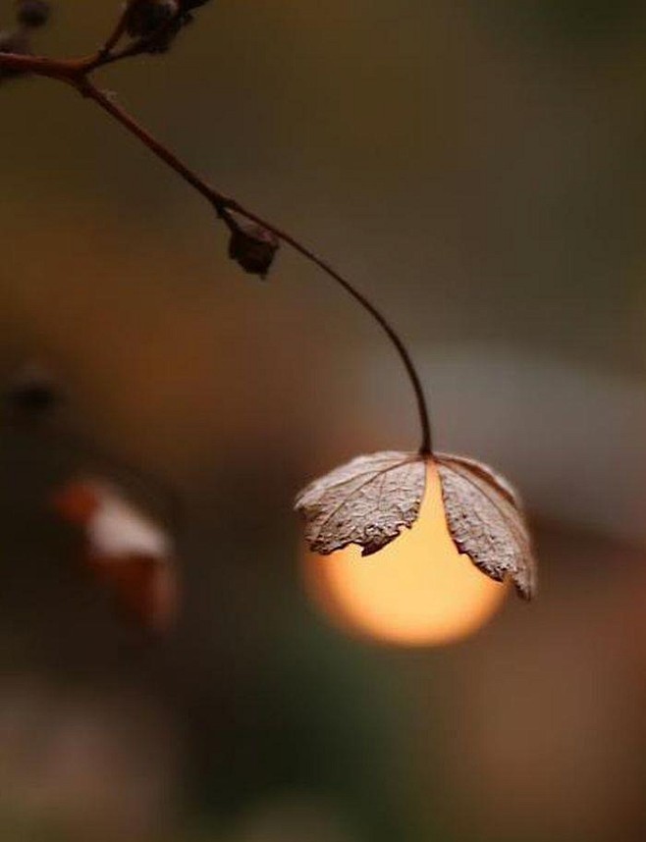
width of the dried petal at (125, 551)? Answer in inches. 0.3 inches
How long is the dried petal at (125, 551), as best you can tell? Answer in inches. 0.7 inches
How far away does the thin curved stem sit from the point where this was shot? Answer in inches. 5.9 inches
If you measured from the camera, would the dried seed pod at (253, 248) or the dried petal at (125, 551) be closer? the dried seed pod
